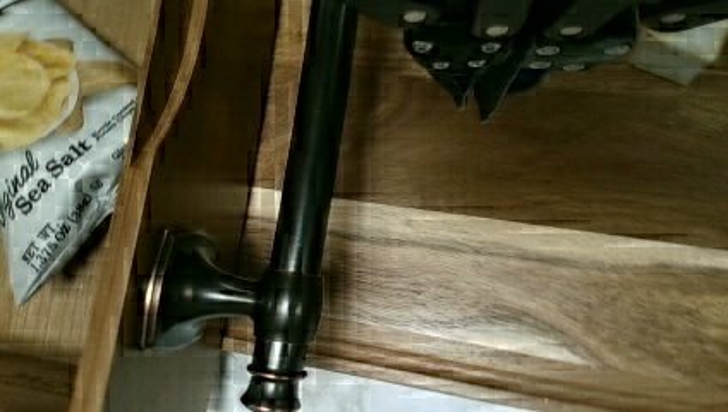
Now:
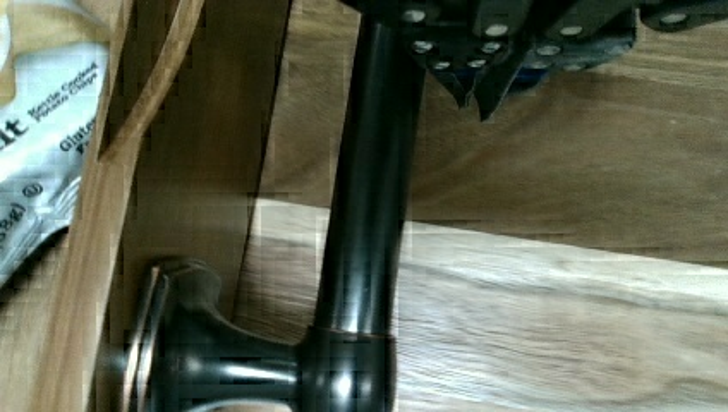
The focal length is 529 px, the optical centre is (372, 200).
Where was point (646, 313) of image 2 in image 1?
[468, 257]
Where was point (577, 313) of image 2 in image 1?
[418, 257]
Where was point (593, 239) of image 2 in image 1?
[432, 203]
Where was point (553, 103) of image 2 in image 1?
[408, 103]
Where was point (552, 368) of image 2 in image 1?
[398, 296]
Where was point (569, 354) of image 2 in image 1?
[410, 287]
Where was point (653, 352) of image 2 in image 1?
[472, 285]
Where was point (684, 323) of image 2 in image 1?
[496, 264]
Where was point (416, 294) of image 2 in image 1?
hidden
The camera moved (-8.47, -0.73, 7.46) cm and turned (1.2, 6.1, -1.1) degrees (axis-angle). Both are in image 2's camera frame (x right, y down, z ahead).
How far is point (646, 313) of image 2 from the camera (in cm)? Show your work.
Match in image 1: (468, 257)
Lens distortion: small
With the camera's turn undone = (468, 257) rotated by (-1.2, -6.1, 1.1) degrees = (410, 269)
Disparity in x = 410 - 646 = -236 px
Pixels from centre = 410 - 372 = 38 px
Depth = (focal length * move right - pixels from centre * move ahead) / disparity = (529 * (-8.47) - 38 * 7.46) / (-236) = (-4480.63 - 283.48) / (-236) = -4764.11 / (-236) = 20.2 cm
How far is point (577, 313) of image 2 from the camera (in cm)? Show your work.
Match in image 1: (418, 257)
Lens distortion: small
With the camera's turn undone = (418, 257) rotated by (-1.2, -6.1, 1.1) degrees = (360, 268)
Disparity in x = 360 - 577 = -217 px
Pixels from centre = 360 - 372 = -12 px
Depth = (focal length * move right - pixels from centre * move ahead) / disparity = (529 * (-8.47) - (-12) * 7.46) / (-217) = (-4480.63 - (-89.52)) / (-217) = -4391.11 / (-217) = 20.2 cm
